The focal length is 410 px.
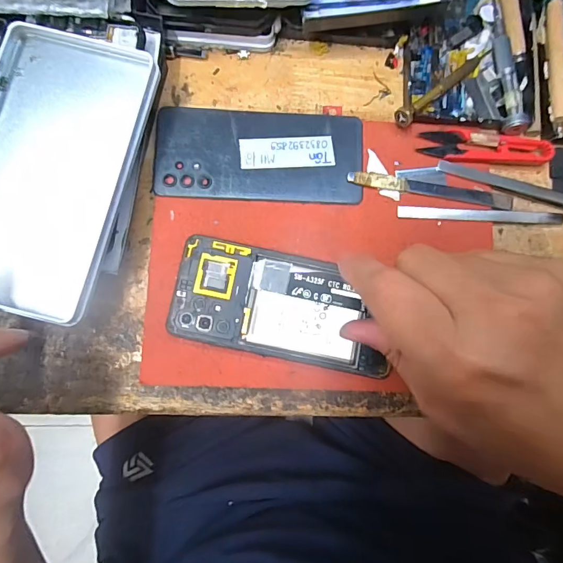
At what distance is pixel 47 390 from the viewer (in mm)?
278

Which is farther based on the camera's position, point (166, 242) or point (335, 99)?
point (335, 99)

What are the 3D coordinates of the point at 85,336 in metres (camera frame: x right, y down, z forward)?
(-0.139, 0.038, 0.285)

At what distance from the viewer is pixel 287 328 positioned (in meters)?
0.29

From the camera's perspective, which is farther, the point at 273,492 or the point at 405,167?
the point at 273,492

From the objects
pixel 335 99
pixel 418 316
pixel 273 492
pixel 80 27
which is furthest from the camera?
pixel 273 492

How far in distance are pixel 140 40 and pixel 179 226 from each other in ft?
0.43

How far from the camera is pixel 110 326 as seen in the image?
0.29 m

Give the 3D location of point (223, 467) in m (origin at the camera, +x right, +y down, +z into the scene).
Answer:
(-0.063, 0.198, 0.442)

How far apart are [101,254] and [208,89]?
15.8 centimetres

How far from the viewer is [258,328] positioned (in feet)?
0.93

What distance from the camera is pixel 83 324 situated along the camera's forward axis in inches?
11.23

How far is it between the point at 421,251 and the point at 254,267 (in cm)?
12.6

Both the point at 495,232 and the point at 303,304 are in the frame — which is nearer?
the point at 303,304

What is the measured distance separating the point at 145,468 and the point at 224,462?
3.22 inches

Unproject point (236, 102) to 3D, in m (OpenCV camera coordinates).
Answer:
(-0.035, -0.140, 0.312)

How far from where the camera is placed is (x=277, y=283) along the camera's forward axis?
0.29m

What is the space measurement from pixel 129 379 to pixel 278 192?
0.563 feet

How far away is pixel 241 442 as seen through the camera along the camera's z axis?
45.3 centimetres

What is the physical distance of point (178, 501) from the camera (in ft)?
1.39

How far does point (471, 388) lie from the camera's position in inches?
6.22

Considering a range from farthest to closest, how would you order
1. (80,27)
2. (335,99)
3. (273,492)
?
(273,492), (335,99), (80,27)

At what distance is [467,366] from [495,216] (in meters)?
0.20
